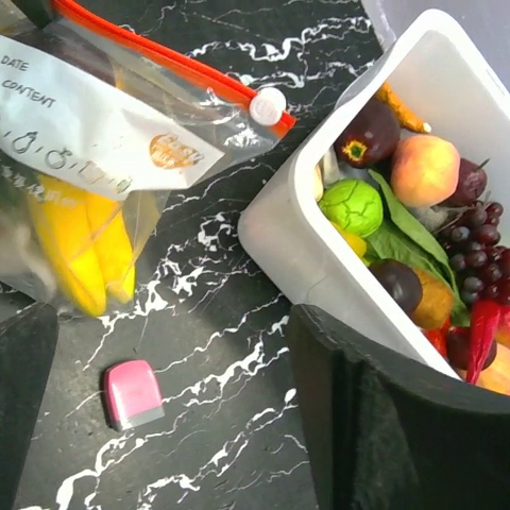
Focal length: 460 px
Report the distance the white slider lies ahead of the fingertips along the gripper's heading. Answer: 116 millimetres
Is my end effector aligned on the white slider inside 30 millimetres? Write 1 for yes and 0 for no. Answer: 0
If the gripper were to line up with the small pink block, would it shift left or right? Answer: left
